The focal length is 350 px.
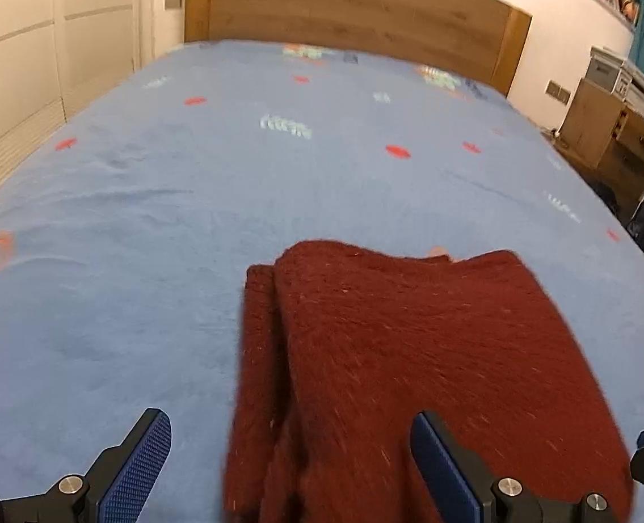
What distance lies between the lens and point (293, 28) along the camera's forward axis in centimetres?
138.7

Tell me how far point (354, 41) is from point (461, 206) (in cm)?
134.2

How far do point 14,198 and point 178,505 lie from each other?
477mm

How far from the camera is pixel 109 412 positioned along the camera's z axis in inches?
7.43

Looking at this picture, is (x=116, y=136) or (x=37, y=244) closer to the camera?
(x=37, y=244)

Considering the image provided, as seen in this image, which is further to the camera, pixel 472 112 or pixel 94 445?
pixel 472 112

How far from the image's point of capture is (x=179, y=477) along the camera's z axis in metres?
0.17

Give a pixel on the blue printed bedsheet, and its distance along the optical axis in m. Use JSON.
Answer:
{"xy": [150, 231], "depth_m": 0.331}

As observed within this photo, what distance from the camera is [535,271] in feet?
1.42

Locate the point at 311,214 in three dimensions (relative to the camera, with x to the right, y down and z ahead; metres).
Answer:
(-0.012, -0.055, 0.410)

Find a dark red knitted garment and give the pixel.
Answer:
(405, 389)

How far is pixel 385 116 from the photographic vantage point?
0.75 meters

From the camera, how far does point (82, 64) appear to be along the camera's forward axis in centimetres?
93.3

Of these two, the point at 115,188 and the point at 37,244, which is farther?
the point at 115,188

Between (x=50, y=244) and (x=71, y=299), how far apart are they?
3.96 inches

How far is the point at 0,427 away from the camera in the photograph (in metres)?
0.15

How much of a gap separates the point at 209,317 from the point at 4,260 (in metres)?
0.27

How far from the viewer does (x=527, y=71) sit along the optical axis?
145.5 cm

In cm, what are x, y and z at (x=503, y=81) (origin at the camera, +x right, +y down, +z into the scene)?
(96.3, -97.9, 148.8)
